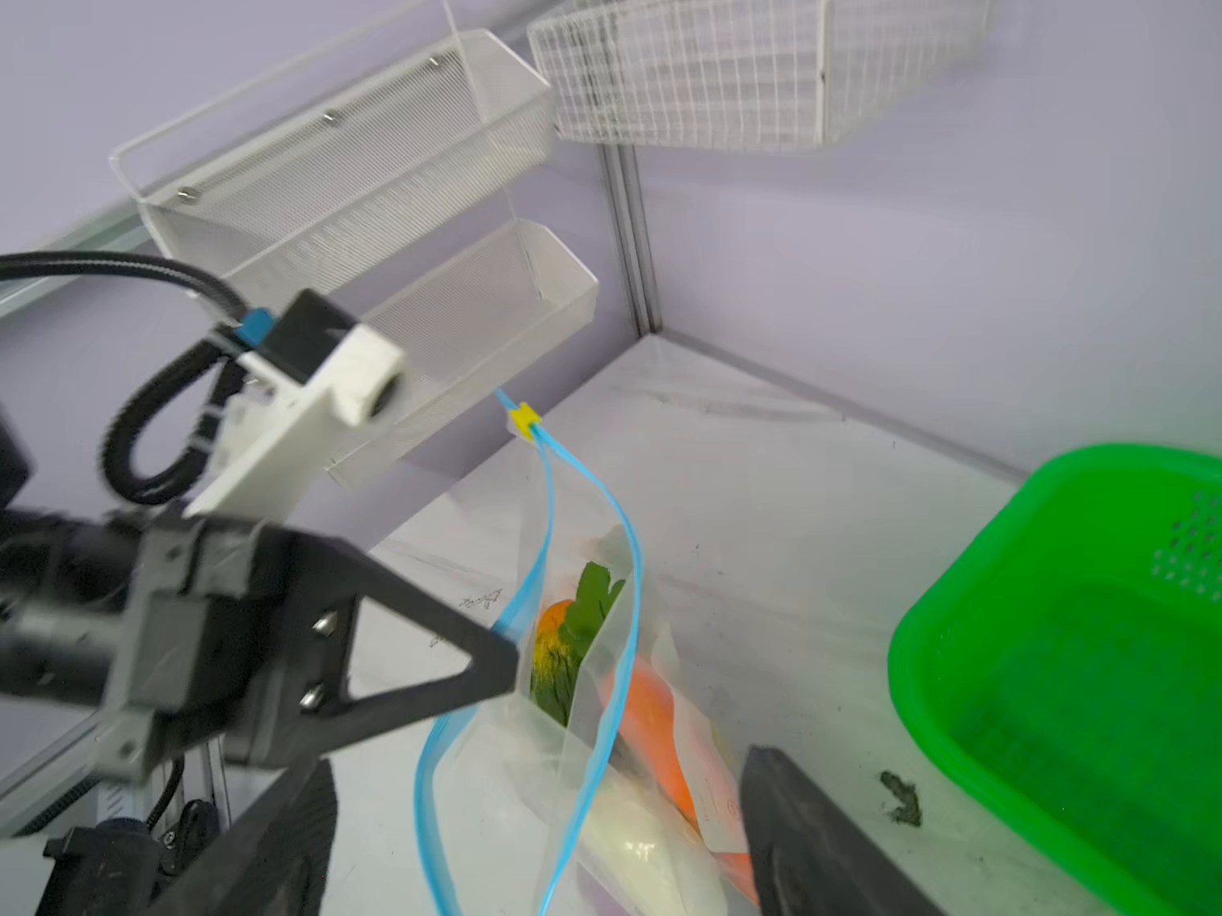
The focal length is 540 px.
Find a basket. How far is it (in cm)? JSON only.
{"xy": [1103, 657], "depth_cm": 36.4}
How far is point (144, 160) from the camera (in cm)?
44.8
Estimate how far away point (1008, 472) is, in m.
0.484
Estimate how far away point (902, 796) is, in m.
0.355
